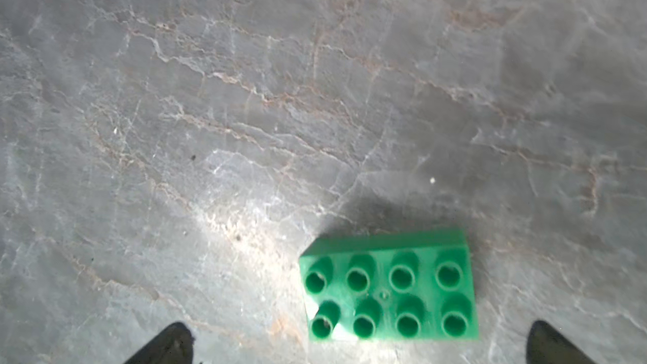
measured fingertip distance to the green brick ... 0.03 m
